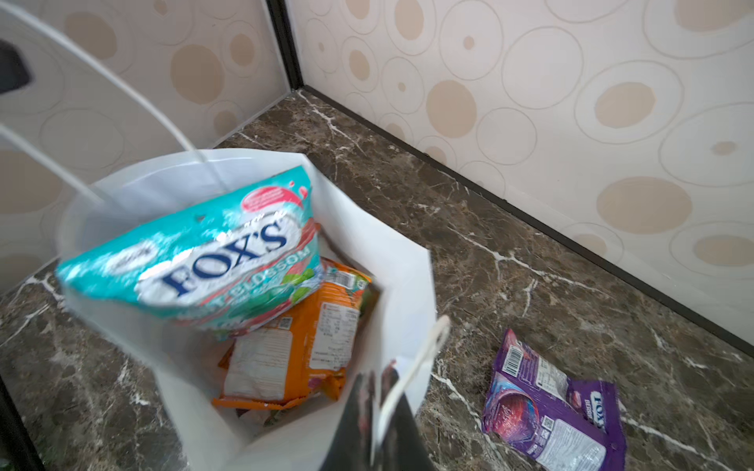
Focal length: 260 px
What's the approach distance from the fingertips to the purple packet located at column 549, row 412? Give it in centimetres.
13.5
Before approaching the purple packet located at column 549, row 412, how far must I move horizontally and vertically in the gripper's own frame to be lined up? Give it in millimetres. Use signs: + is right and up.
(211, -237)
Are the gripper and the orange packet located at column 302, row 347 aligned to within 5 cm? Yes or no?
no
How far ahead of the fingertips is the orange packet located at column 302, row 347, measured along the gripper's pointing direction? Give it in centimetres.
7.1
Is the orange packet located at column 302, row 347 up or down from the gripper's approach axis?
down
